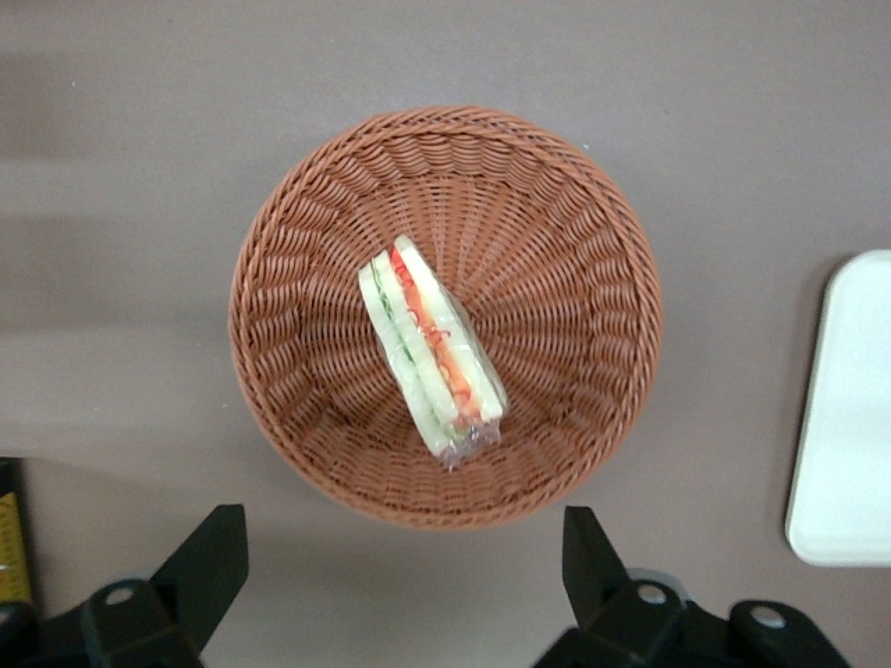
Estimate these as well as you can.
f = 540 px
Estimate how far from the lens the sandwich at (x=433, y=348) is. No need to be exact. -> Maybe 13 inches.
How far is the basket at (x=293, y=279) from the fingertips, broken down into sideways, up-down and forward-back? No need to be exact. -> Estimate: 4 inches left, 2 inches up and 9 inches forward.
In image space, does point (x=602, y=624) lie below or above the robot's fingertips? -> In the image, point (x=602, y=624) is below the robot's fingertips.
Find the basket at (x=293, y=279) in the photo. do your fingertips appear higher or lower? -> In the photo, the fingertips appear lower than the basket at (x=293, y=279).
